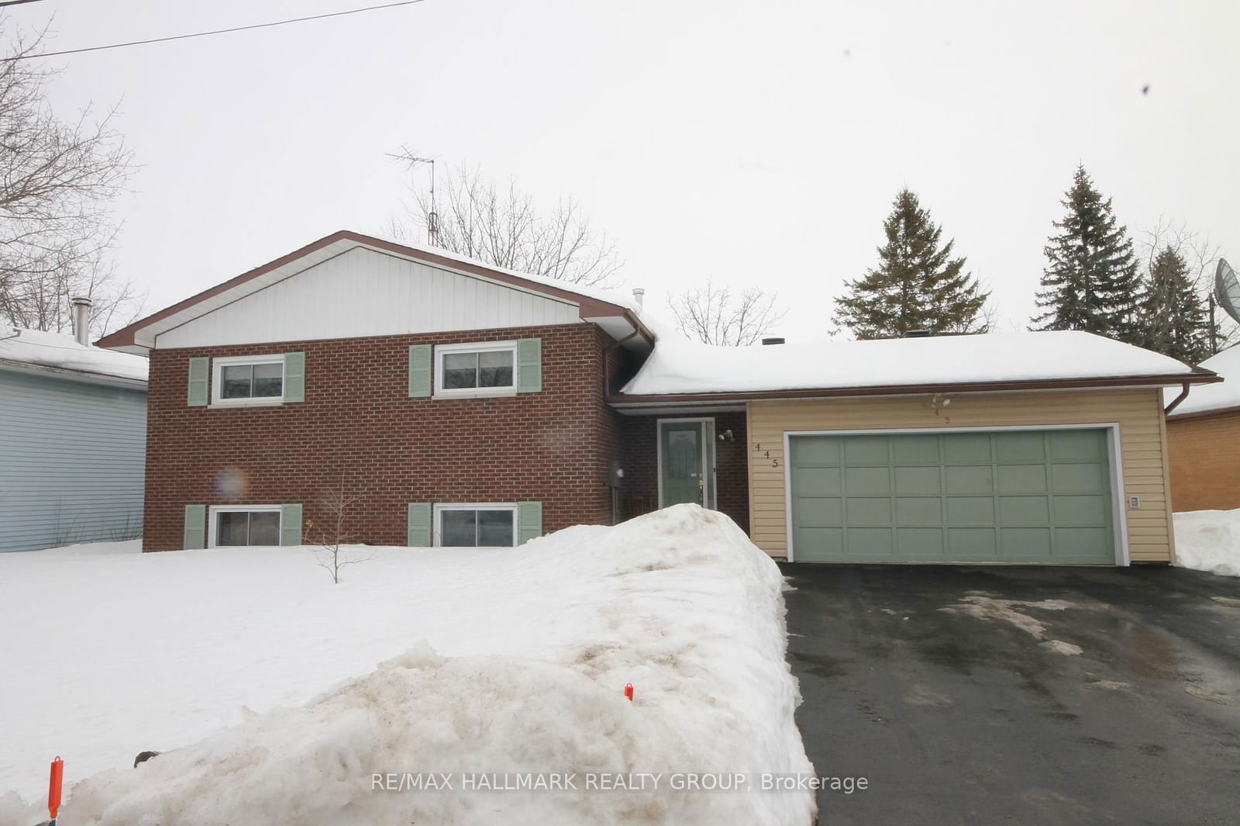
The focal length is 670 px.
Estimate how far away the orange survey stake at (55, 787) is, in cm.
229.1
